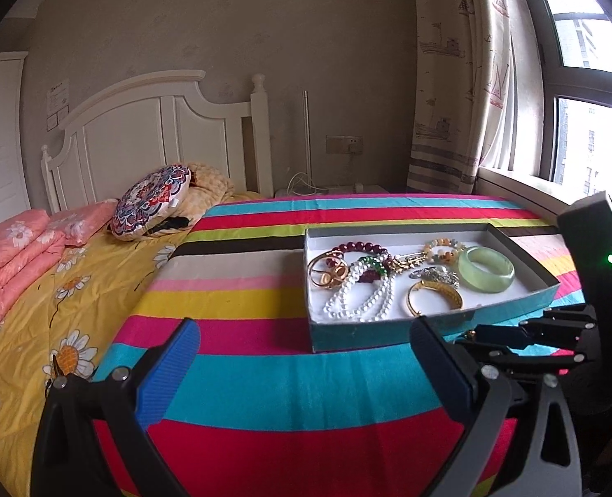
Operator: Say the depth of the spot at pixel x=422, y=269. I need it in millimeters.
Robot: approximately 271 millimeters
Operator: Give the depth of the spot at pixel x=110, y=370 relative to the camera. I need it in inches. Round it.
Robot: approximately 6 inches
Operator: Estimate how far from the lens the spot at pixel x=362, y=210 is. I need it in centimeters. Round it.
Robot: approximately 47 centimeters
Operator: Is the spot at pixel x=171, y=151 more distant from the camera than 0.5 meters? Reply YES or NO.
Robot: YES
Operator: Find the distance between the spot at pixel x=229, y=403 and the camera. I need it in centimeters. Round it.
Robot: approximately 15 centimeters
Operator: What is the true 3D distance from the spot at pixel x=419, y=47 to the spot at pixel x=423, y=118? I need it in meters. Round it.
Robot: approximately 0.36 meters
